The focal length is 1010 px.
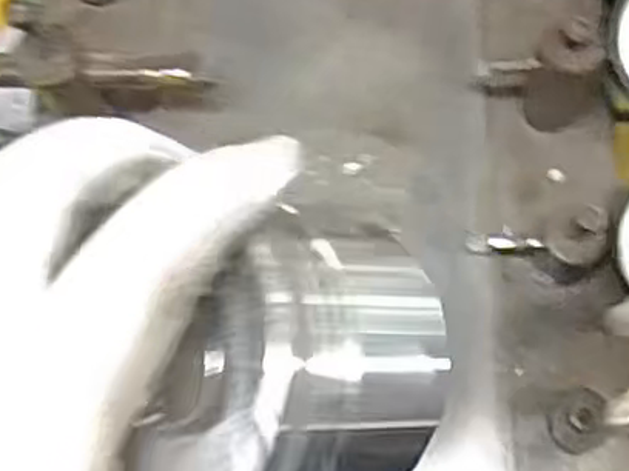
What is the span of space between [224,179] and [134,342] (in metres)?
0.037

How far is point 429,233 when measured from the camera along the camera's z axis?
1.190 feet

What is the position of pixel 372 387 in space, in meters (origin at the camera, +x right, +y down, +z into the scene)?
(0.013, 0.033, 0.219)

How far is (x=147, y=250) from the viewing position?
19.7 centimetres

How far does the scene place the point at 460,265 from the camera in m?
0.358

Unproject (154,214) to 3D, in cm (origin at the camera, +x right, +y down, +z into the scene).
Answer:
(-3.0, -0.4, 19.9)

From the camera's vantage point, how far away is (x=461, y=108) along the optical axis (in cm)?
37.4

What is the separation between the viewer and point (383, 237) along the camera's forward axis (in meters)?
0.363

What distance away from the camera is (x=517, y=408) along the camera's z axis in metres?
0.350

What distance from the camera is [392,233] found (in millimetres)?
364

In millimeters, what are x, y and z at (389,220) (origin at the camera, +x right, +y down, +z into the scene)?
(27, -5, 365)

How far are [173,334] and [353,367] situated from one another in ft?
0.127

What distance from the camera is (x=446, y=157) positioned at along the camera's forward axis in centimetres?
37.1

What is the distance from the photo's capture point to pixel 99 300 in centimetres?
19.8

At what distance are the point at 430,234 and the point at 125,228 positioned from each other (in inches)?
7.16
